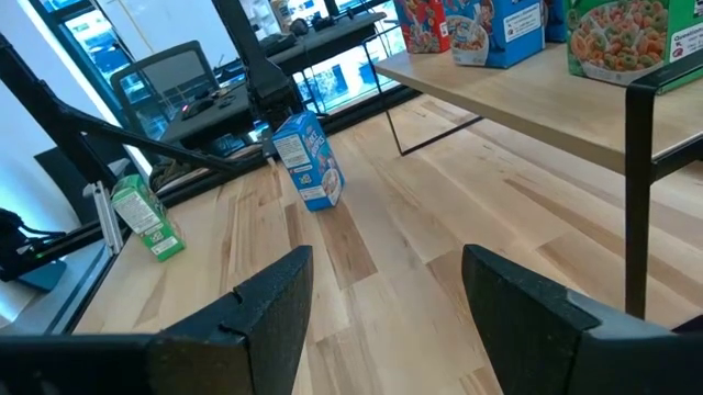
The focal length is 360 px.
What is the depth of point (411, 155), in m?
0.558
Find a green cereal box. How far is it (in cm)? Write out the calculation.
Pixel: (140, 209)
Edge pixels: (118, 182), (176, 252)
Apparent size = √((176 - 118)² + (252 - 182)²) = 91 px
Physical size ≈ 13.2 cm
Depth = focal length · physical size / apparent size = 360 · 13.2 / 91 = 52.2 cm
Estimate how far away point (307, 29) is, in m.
1.391
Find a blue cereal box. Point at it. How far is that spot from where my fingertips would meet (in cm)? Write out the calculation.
Where the fingertips would meet: pixel (393, 258), depth ≈ 10.9 cm
Blue cereal box: pixel (301, 143), depth ≈ 45.7 cm
Ahead = object depth - fingertip depth = 45.7 - 10.9 = 34.8 cm
Right of the fingertips ≈ -8.4 cm
Down from the fingertips ≈ -8.8 cm
Total distance = √(ahead² + right² + down²) = √(34.8² + (-8.4)² + (-8.8)²) = 36.9 cm
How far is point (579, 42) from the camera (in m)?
0.221
